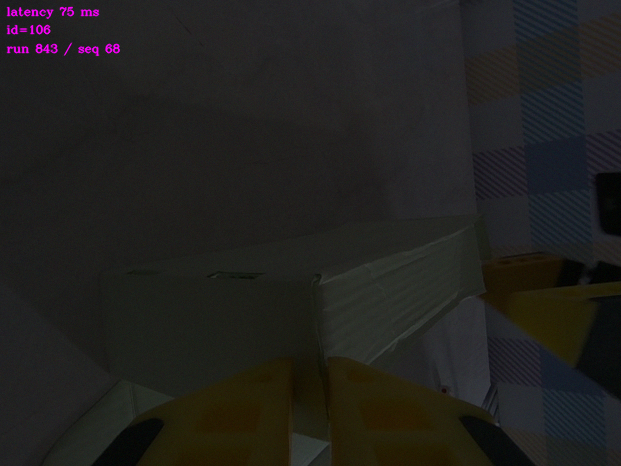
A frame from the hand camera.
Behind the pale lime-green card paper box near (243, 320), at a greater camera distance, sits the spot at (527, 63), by 21.5 in.
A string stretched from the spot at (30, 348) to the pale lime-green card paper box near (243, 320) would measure 3.2 in.
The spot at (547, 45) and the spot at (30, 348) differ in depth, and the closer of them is the spot at (30, 348).
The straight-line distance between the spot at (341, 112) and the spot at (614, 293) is 8.3 in.
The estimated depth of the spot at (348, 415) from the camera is 2.5 in.
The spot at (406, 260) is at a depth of 5.0 in.
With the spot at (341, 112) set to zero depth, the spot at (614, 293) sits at -4.3 in.
